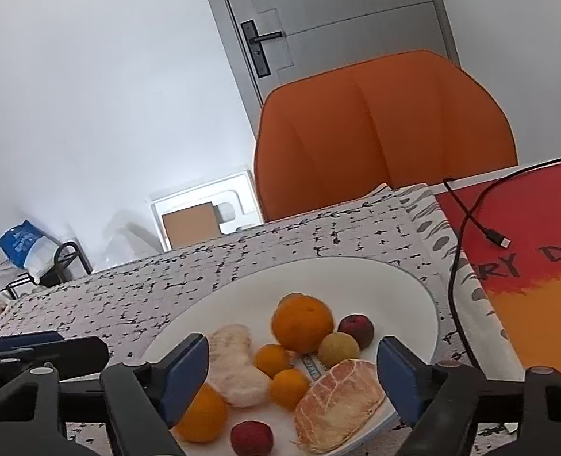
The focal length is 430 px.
How far away does point x=38, y=10 sit from the point where this was shot? (in m)
1.54
Please tell me the depth of point x=37, y=123 as seen from the camera. (in m)
1.74
Where along the depth axis is point x=210, y=265, counting from the camera? (in m)
0.49
Estimate the distance from the camera to point x=380, y=297. (in m)
0.29
Need the farther of point x=126, y=295 and point x=158, y=122 from the camera.
point x=158, y=122
Tell me how far into the scene point x=130, y=118 sits, measured from the camera. (in m)
1.73
